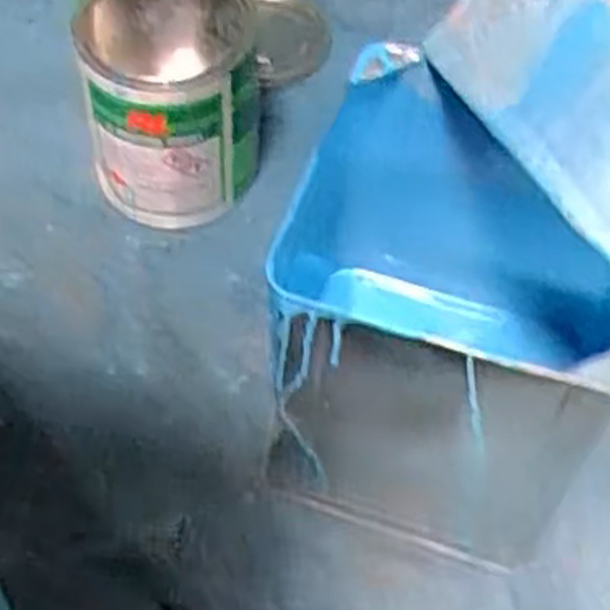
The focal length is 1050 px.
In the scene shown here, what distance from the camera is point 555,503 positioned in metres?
0.85

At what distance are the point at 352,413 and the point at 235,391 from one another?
110 millimetres

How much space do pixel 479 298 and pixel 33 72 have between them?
0.53m

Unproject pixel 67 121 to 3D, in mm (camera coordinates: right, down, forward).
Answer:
(-248, -192, 1075)

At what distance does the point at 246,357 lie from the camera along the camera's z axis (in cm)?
91.9

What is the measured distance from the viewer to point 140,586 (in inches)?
34.14

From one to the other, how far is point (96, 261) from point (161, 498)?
0.23m

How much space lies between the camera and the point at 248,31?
1.02m

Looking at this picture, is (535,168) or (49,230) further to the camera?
(49,230)

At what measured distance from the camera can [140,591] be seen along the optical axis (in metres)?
0.87

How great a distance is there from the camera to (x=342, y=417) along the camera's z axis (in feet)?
2.86

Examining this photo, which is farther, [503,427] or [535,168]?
[503,427]

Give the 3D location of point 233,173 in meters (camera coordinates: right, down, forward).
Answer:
(-0.067, -0.124, 0.987)

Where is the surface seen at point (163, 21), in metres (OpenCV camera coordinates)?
(-0.136, -0.273, 0.993)

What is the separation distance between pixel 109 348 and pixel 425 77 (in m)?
0.38

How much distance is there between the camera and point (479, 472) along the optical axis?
2.842 feet

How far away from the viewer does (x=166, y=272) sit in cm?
97.3

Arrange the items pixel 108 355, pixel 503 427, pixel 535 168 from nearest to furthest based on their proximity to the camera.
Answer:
pixel 535 168 → pixel 503 427 → pixel 108 355

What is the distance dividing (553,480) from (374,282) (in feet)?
0.83

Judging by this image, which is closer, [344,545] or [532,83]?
[532,83]

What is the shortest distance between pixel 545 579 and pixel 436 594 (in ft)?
0.28

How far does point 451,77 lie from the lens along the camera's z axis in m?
0.74

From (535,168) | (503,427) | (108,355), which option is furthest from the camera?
(108,355)
